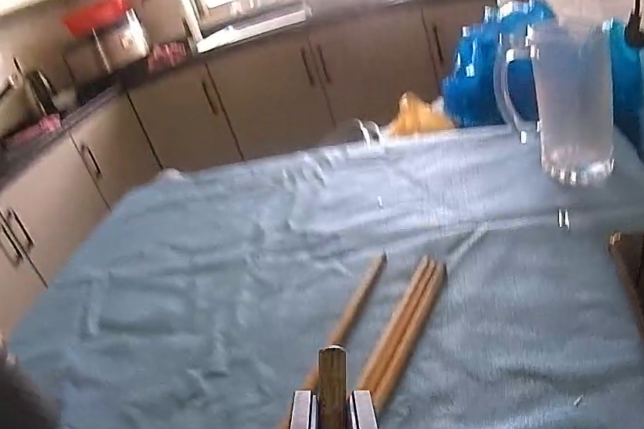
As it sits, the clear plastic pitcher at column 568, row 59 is 14.7 cm tall.
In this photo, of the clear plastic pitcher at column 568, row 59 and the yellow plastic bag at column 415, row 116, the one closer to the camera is the clear plastic pitcher.
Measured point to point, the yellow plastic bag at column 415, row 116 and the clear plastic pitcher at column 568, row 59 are 52.0 cm apart.
